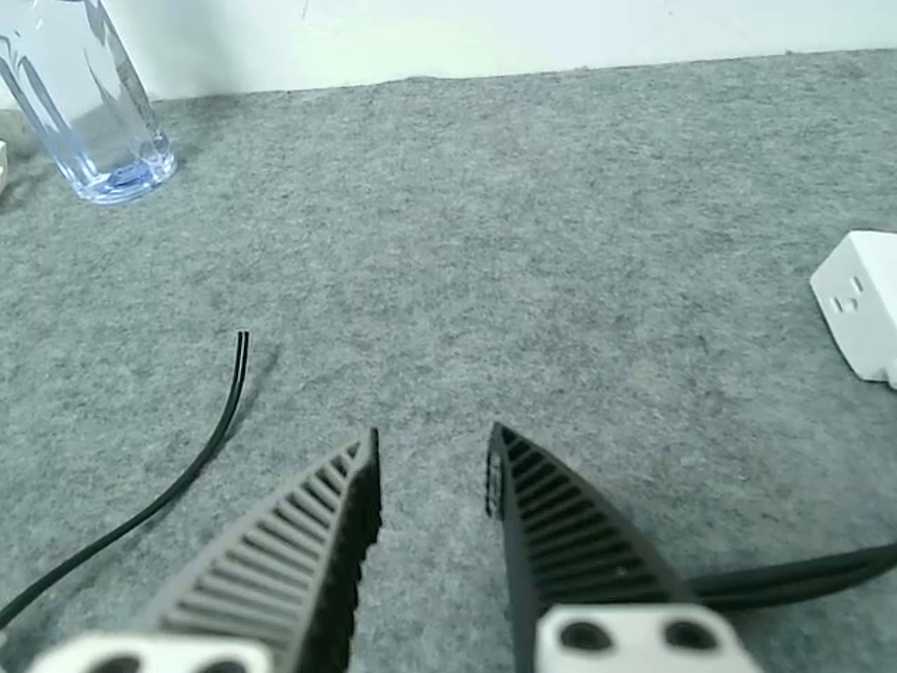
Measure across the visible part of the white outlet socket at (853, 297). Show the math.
True span: about 5.1 cm
Endpoints: (853, 230), (853, 370)
Apparent span = 370 - 230 = 140 px
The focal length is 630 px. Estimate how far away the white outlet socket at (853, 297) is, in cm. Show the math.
Distance from the camera = focal length * true span / apparent span = 630 * 5.1 / 140 = 22.9 cm
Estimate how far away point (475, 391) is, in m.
0.24
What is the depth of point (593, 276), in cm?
27.8
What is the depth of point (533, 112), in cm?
38.0
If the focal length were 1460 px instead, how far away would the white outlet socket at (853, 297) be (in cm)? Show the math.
Distance from the camera = focal length * true span / apparent span = 1460 * 5.1 / 140 = 53.2 cm
